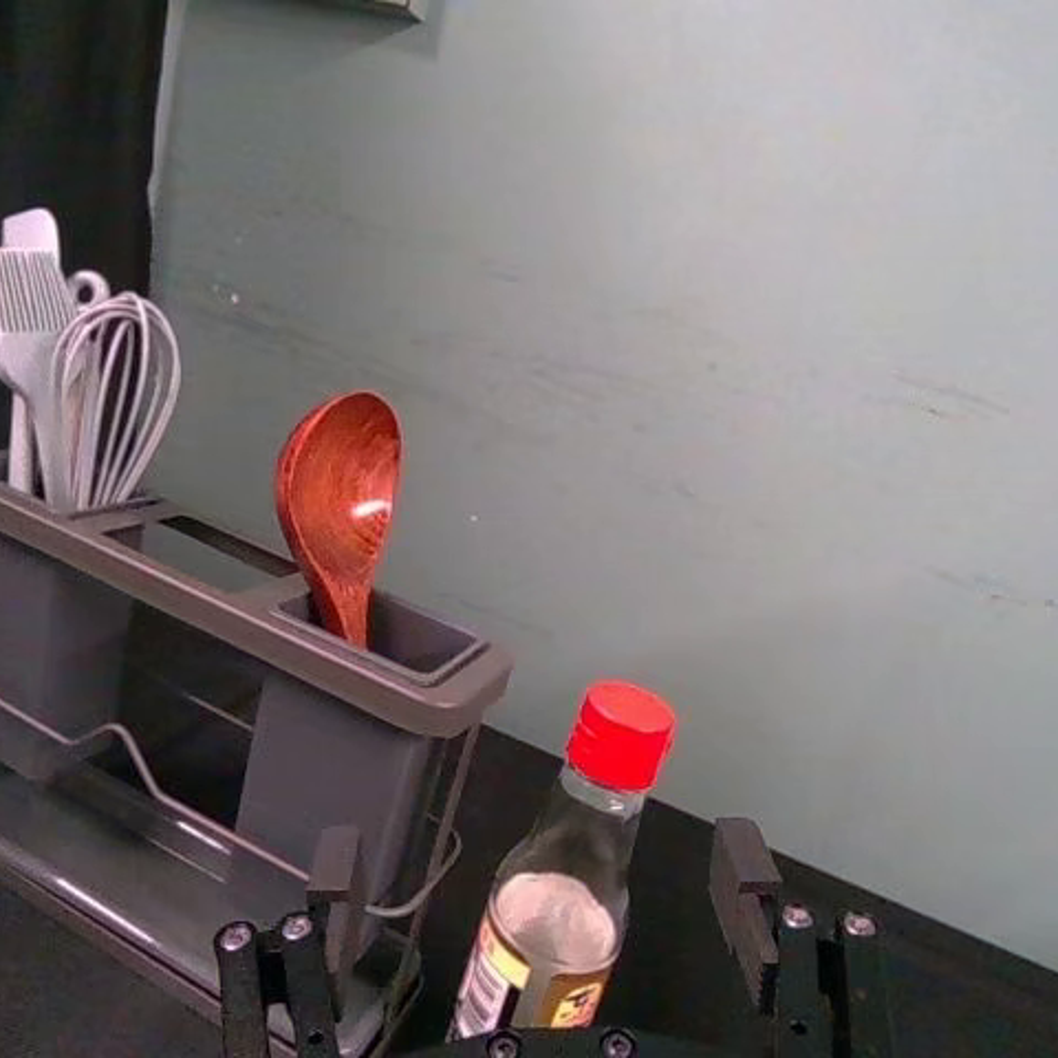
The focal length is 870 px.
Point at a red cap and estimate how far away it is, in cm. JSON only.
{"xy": [624, 728], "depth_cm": 25.9}
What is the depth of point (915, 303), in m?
0.704
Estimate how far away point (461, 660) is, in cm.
28.6
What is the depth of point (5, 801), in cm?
38.7
